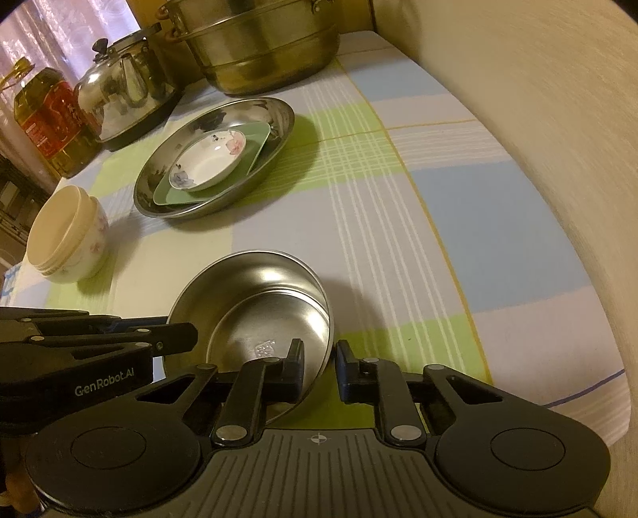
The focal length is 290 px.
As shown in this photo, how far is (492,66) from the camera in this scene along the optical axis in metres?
0.219

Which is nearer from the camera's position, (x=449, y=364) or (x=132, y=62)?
(x=449, y=364)

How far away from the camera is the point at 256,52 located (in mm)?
347

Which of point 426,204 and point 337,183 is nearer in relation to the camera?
point 426,204

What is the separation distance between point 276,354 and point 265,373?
0.091 meters

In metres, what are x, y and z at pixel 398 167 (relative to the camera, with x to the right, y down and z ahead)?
(0.080, -0.104, 0.270)

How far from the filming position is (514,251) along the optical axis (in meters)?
0.200

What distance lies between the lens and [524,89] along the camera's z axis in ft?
0.616

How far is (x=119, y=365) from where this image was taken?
3.86 inches

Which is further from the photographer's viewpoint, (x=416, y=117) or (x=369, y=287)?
(x=416, y=117)

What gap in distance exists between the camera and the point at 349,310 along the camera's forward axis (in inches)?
8.29

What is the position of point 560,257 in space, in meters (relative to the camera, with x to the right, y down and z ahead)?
(0.202, -0.014, 0.186)

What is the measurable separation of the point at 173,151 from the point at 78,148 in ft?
1.292

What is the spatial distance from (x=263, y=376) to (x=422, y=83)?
0.437 metres

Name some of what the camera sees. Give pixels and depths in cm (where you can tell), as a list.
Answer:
- wall (538,139): 20.2 cm
- large steel plate (278,116): 31.4 cm
- steel kettle (123,95): 40.3 cm
- small white flowered dish (207,163): 34.1 cm
- oil bottle (48,119)
- brass pot (262,43): 33.5 cm

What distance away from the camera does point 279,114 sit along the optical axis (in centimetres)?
31.3

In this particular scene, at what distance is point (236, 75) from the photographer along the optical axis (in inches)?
15.15

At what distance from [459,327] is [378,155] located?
0.625ft
